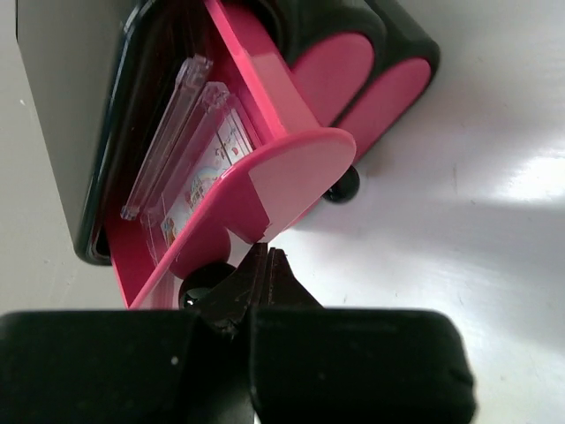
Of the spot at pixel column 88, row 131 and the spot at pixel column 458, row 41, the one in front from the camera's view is the spot at pixel column 88, row 131.
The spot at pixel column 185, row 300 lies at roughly 0.14 m from the camera.
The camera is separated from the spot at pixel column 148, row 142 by 0.16 m.
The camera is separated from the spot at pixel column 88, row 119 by 0.14 m.
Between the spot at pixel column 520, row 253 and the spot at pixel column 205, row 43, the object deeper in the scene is the spot at pixel column 520, row 253.
